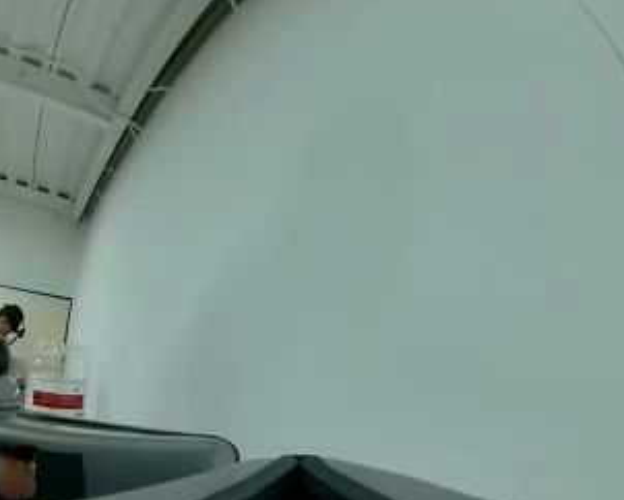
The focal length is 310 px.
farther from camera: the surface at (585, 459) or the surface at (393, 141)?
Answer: The surface at (393, 141).
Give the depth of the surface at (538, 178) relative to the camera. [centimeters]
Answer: 25.4 cm.
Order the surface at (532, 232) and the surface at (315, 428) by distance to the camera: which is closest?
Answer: The surface at (532, 232).
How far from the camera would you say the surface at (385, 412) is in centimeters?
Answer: 28.7 cm.
